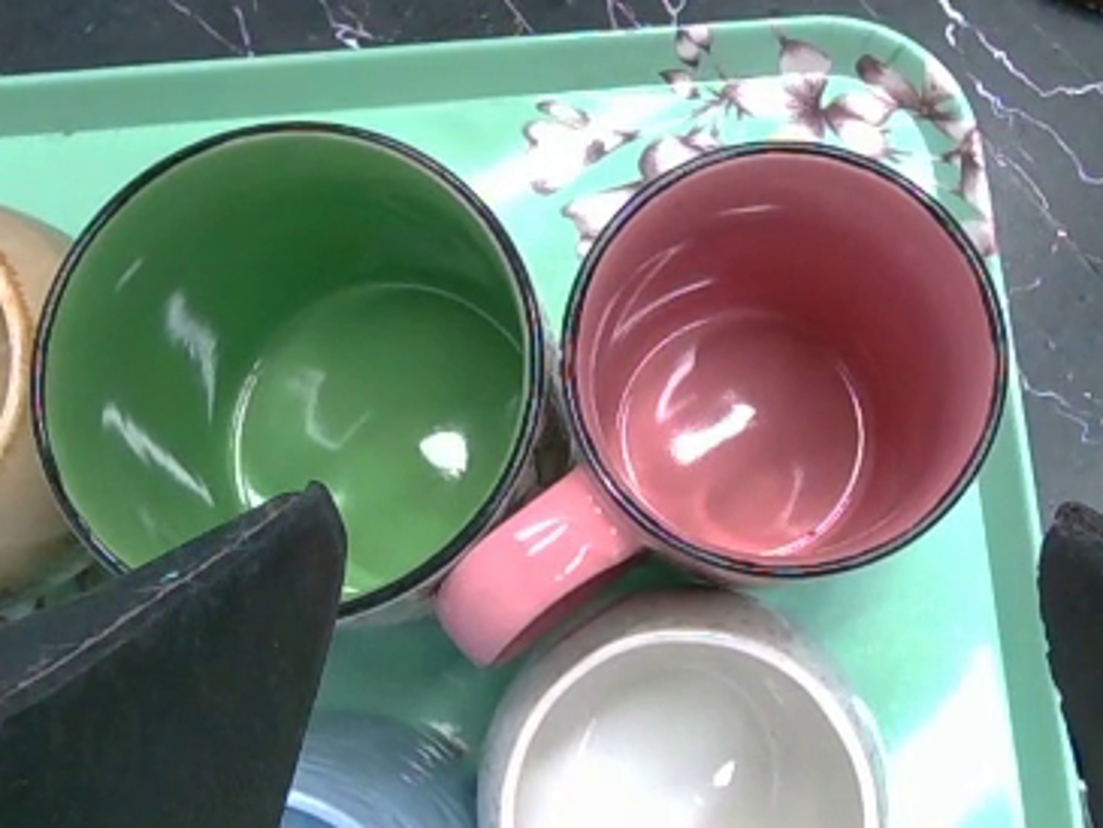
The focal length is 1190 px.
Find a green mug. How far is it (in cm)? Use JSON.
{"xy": [291, 306], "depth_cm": 32.3}
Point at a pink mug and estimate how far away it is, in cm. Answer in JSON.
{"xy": [784, 367], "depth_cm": 33.6}
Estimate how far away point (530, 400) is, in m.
0.233
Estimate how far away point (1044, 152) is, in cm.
37.0
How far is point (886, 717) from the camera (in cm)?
33.0
